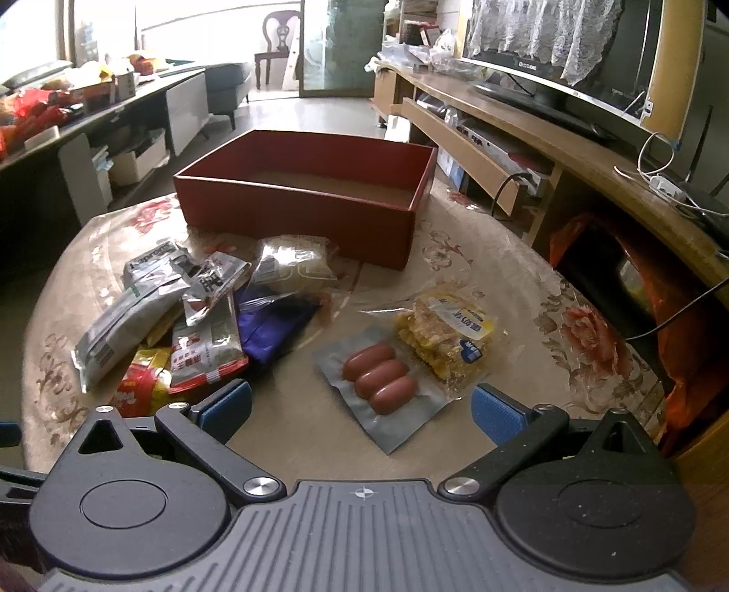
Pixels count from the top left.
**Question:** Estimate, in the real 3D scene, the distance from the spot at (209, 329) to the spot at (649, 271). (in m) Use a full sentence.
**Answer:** The straight-line distance between the spot at (209, 329) and the spot at (649, 271) is 0.504 meters.

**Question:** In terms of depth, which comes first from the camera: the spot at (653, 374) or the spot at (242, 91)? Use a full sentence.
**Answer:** Between the spot at (653, 374) and the spot at (242, 91), the one that comes first in depth is the spot at (653, 374).

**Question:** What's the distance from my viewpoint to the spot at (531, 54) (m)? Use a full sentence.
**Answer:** Seen from the camera, the spot at (531, 54) lies at a depth of 0.577 meters.

